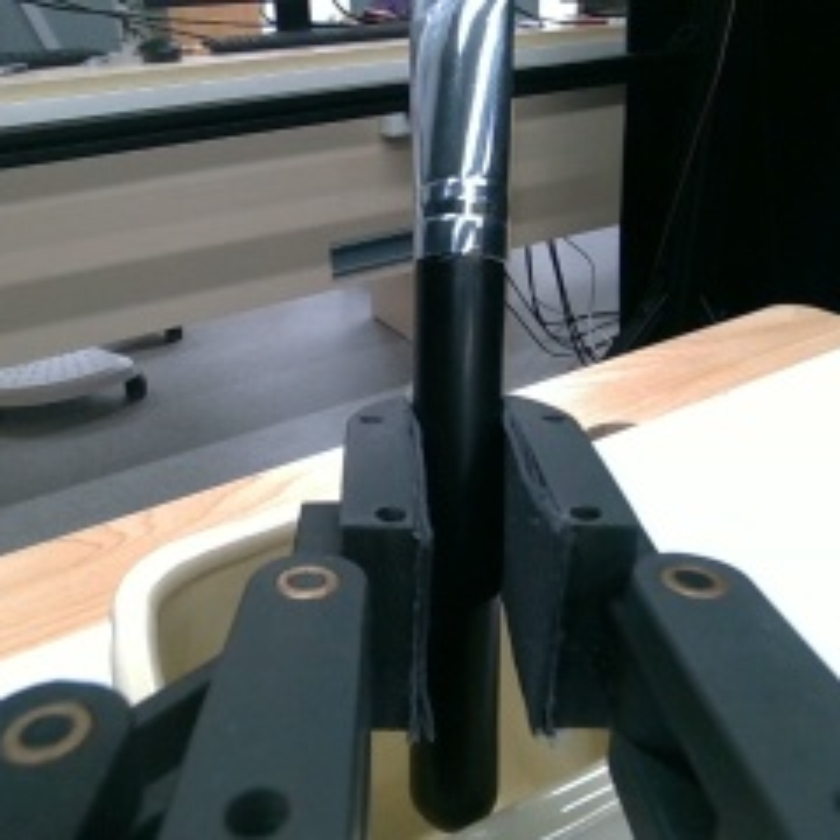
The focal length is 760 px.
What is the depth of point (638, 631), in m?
0.07
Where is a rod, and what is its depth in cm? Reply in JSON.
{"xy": [463, 407], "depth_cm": 9.9}
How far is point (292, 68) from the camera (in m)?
1.22
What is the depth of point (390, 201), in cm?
146.0
